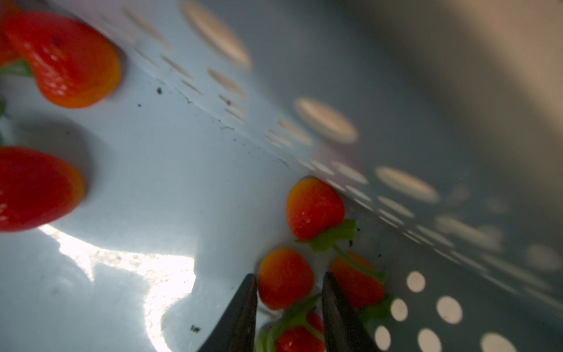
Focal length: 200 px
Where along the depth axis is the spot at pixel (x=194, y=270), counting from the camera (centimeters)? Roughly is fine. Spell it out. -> Nine centimetres
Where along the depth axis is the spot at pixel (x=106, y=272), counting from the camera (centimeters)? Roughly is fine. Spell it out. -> Nine centimetres
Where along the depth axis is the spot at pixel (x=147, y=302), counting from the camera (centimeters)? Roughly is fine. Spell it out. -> Nine centimetres
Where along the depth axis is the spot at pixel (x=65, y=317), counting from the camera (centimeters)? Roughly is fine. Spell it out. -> Eight centimetres
